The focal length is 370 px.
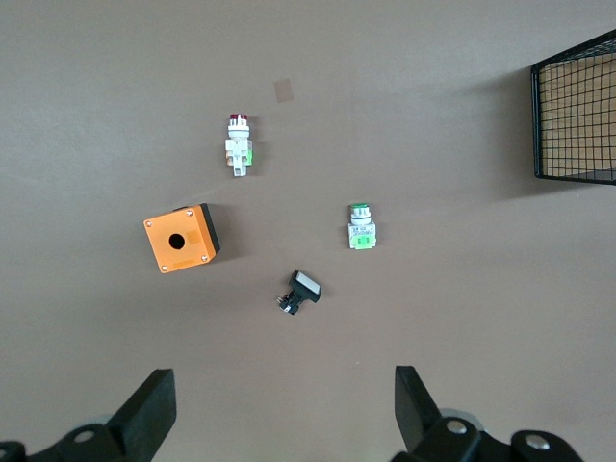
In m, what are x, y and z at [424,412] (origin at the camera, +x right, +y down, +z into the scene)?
(0.035, 0.055, 0.115)

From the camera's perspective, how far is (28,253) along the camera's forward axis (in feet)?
1.873

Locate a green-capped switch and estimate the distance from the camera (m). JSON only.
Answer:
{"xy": [361, 226], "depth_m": 0.534}

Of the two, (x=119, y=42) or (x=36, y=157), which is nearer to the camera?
(x=119, y=42)

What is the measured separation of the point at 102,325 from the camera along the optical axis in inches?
23.46

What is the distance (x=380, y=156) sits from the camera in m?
0.538

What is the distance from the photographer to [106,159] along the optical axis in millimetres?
541

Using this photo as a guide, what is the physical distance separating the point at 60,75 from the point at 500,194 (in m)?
0.652

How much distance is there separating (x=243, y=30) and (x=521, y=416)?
0.749 meters

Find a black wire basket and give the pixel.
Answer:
[577,115]

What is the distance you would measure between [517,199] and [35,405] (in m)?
0.849

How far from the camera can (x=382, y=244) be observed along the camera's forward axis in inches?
22.26

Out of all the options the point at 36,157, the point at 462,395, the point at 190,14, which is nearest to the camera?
the point at 190,14

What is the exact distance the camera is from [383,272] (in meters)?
0.575

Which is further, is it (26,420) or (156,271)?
(26,420)

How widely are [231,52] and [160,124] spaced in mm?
143

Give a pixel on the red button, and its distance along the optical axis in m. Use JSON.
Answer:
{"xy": [238, 144], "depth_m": 0.503}

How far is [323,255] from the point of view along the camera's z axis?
57.0cm

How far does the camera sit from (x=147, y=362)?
609 mm

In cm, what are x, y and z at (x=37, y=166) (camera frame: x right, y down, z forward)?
(-40.3, -10.0, 54.3)
